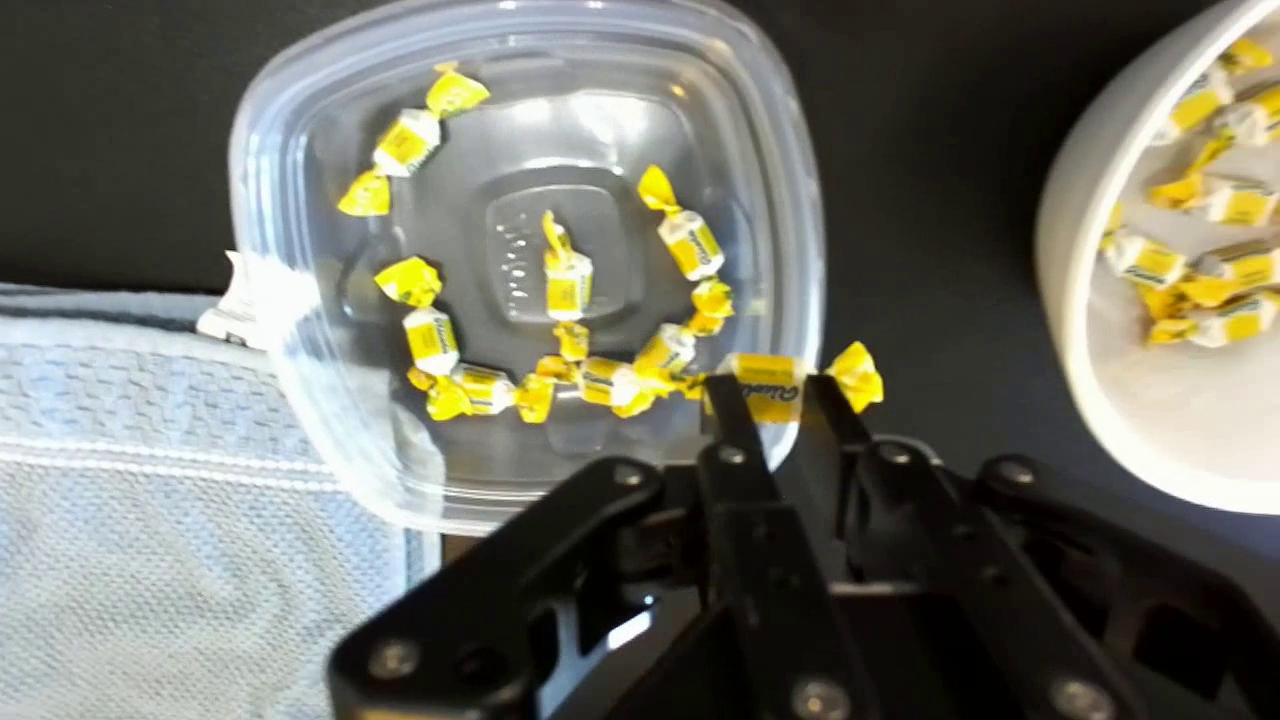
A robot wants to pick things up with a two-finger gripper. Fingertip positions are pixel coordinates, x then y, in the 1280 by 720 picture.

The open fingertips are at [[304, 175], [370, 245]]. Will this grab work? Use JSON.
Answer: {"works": false, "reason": "slips"}

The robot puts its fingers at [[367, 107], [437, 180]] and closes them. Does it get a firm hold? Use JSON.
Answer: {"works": true}

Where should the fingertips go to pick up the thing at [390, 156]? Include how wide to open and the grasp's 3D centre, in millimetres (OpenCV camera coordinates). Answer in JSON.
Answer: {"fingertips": [[357, 104], [447, 184]], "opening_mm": 39, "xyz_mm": [-84, -76, 257]}

